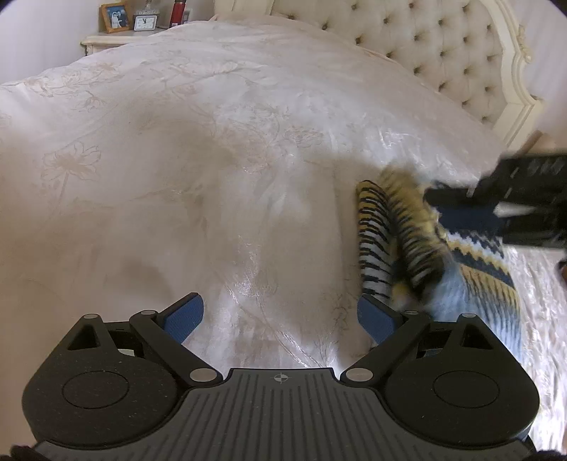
1. I need to know: is pixel (205, 301) nearer the camera than pixel (244, 14) is? (Y/N)
Y
2. Report the depth value at pixel (359, 94). Give it in millimeters. Roughly is fine. Reply in plain English.
The depth of pixel (359, 94) is 534 millimeters.
3. Find the depth of pixel (112, 233). Give it in millimeters. Roughly is fine. Reply in plain English.
The depth of pixel (112, 233) is 139 millimeters.
